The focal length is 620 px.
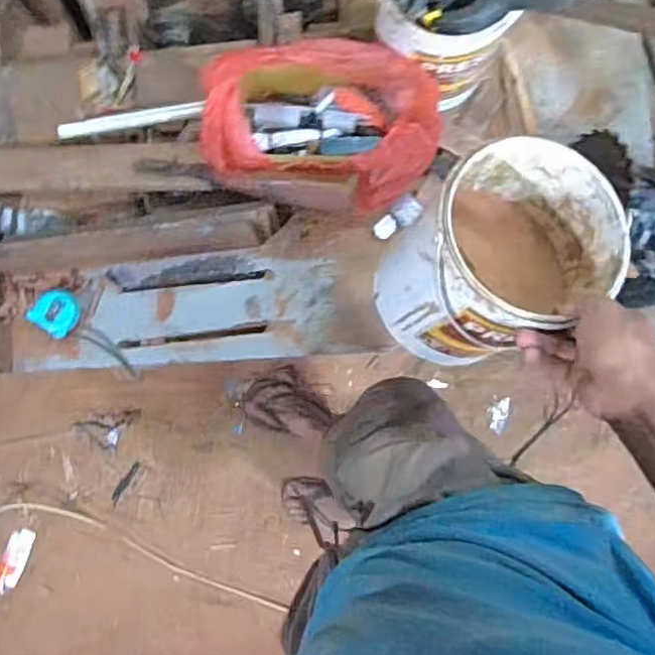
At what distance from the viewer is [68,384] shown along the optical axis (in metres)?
1.448

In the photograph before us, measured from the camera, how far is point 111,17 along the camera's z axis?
98.7 cm

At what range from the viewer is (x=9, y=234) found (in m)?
0.950

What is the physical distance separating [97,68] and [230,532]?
104.3 centimetres

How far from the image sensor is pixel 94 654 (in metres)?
1.430

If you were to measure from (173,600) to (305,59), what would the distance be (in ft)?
4.025

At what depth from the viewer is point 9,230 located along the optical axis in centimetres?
95.0

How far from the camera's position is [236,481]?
1470mm

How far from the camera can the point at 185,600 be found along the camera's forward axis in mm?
1452

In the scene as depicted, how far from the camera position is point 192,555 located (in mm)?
1464

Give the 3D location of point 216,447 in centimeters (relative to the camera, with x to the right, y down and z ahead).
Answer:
(-27.0, 29.0, 146.6)

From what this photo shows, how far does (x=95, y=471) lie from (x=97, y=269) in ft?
2.289

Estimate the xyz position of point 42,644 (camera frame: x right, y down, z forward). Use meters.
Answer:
(-0.704, 0.786, 1.439)

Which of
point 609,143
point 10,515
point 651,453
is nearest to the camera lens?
point 651,453

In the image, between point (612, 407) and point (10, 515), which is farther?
point (10, 515)

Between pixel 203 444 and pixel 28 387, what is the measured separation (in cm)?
45.4

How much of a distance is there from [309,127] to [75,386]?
2.952 ft

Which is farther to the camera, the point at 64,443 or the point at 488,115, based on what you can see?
the point at 64,443

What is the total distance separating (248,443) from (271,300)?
1.999 ft

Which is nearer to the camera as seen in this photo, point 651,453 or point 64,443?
point 651,453

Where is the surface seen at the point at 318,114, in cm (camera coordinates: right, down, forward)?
(-1.6, -29.5, 88.6)

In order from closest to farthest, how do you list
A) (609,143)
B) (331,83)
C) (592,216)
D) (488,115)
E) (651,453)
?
1. (651,453)
2. (592,216)
3. (609,143)
4. (331,83)
5. (488,115)

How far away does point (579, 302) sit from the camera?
57.2cm
